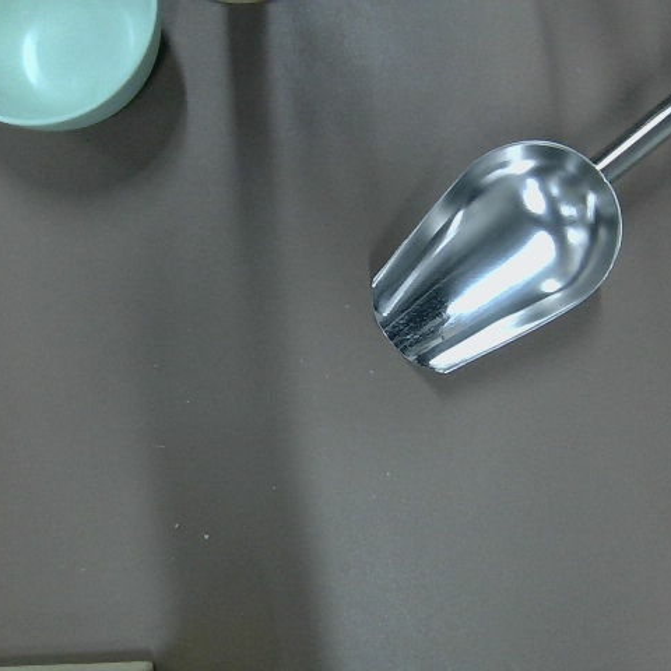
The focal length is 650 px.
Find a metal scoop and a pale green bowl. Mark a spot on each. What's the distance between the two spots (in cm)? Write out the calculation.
Metal scoop: pixel (516, 245), depth ≈ 37.5 cm
Pale green bowl: pixel (31, 63), depth ≈ 40.1 cm
Difference in the image plane ≈ 31.7 cm
Depth difference = 40.1 − 37.5 = 2.6 cm
Straight-line distance = √(difference in the image plane² + depth difference²) = √(31.7² + 2.6²) = 31.8 cm
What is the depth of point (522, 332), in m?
0.370
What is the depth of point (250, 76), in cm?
40.5
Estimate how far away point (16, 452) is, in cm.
40.2
